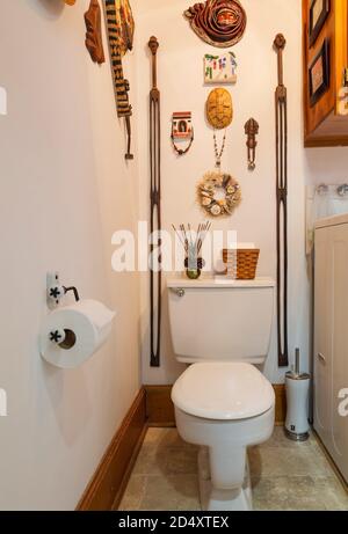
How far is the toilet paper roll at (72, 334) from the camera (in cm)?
79.2
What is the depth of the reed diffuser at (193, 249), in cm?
183.7
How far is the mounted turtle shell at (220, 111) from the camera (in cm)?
179.5
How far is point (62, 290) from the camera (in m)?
0.850
